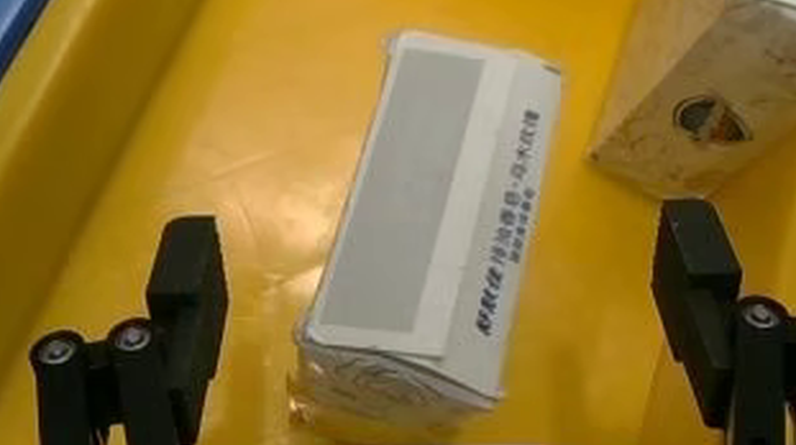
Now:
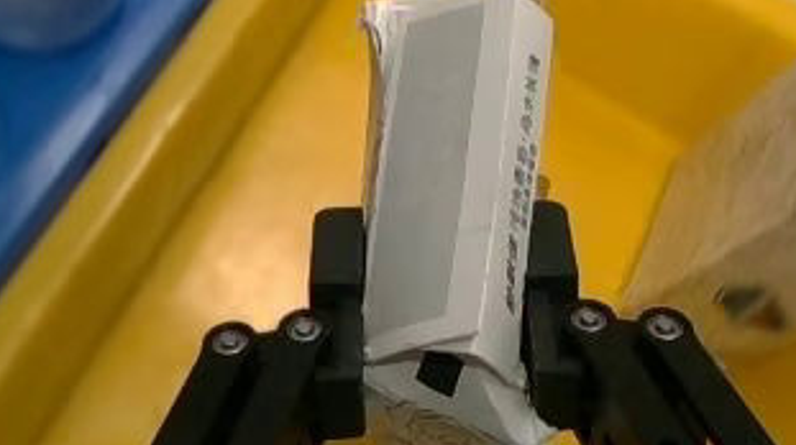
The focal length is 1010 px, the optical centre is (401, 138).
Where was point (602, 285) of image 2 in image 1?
[577, 131]
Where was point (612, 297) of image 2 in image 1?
[585, 140]
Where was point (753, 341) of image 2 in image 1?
[722, 157]
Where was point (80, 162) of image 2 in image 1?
[4, 55]
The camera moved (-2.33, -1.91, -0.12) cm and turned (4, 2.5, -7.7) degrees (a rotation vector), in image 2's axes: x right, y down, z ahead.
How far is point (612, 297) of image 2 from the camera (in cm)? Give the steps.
Match in image 1: (585, 140)
Lens distortion: small
With the camera's turn undone = (585, 140) rotated by (-4, -2.5, 7.7) degrees = (534, 232)
Disparity in x = 534 - 612 = -78 px
Pixels from centre = 534 - 401 = 133 px
Depth = (focal length × move right - pixels from centre × move ahead) / disparity = (1010 × (-2.33) - 133 × (-0.12)) / (-78) = (-2353.3 - (-15.96)) / (-78) = -2337.34 / (-78) = 30.0 cm
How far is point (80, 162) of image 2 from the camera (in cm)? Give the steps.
Match in image 1: (4, 55)
Lens distortion: small
With the camera's turn undone = (4, 55) rotated by (-4, -2.5, 7.7) degrees = (-35, 69)
Disparity in x = -35 - 80 = -115 px
Pixels from centre = -35 - 401 = -436 px
Depth = (focal length × move right - pixels from centre × move ahead) / disparity = (1010 × (-2.33) - (-436) × (-0.12)) / (-115) = (-2353.3 - 52.32) / (-115) = -2405.62 / (-115) = 20.9 cm
